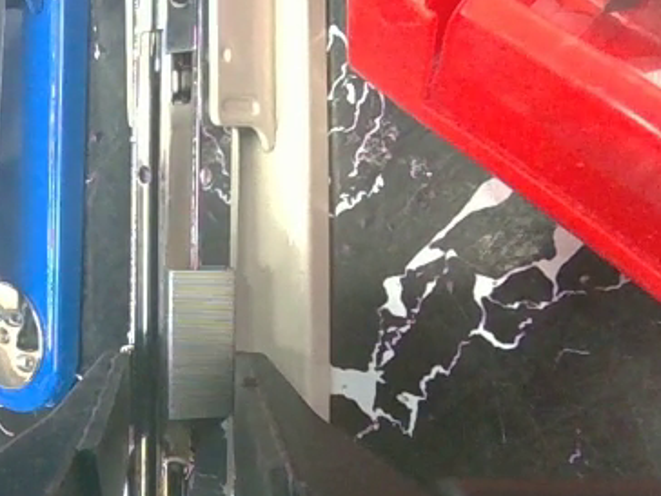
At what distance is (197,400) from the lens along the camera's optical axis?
14.1cm

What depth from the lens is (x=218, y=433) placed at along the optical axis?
147 millimetres

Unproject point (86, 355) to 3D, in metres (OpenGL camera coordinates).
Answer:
(-0.062, -0.027, -0.193)

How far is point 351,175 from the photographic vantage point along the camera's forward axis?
0.157 meters

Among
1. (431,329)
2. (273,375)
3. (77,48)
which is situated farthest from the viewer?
(77,48)

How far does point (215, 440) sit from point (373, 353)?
35 millimetres

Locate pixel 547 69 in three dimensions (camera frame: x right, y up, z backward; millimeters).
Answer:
(24, 21, -96)

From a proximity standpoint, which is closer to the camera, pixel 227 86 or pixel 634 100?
pixel 634 100

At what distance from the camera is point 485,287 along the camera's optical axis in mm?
148

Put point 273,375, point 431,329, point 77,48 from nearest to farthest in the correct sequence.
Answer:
point 273,375 → point 431,329 → point 77,48

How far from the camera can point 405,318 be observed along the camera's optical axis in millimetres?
155

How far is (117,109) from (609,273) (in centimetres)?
11.2

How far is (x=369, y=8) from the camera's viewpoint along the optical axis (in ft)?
0.352

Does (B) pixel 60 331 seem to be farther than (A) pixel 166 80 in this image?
Yes

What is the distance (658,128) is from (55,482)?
7.6cm

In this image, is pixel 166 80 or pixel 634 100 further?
pixel 166 80

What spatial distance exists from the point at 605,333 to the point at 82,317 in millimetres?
120

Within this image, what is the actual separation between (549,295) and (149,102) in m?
0.080

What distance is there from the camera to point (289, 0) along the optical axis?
0.145m

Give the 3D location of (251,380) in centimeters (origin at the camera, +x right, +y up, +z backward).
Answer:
(-1.3, -2.2, -12.9)

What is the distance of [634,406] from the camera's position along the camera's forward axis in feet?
0.457

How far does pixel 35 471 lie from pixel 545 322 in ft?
0.301

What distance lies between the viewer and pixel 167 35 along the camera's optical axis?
14.8cm
